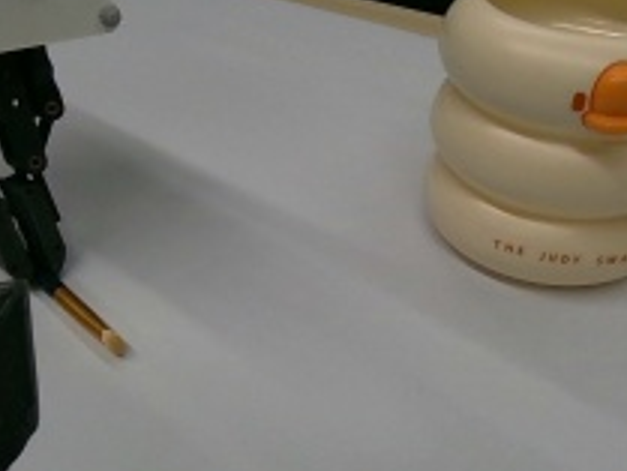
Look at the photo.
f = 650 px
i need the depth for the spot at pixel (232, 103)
39.3 cm

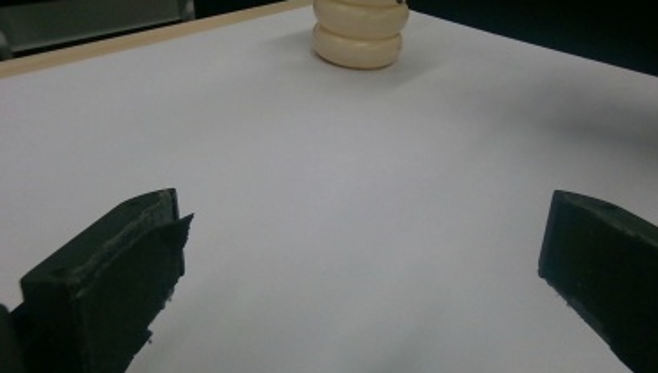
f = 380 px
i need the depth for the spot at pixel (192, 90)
34.2 cm

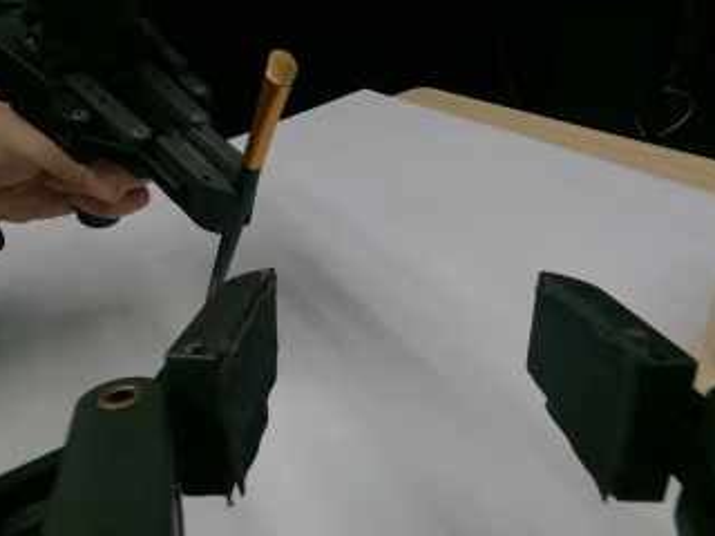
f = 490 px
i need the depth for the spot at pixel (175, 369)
6.6 cm

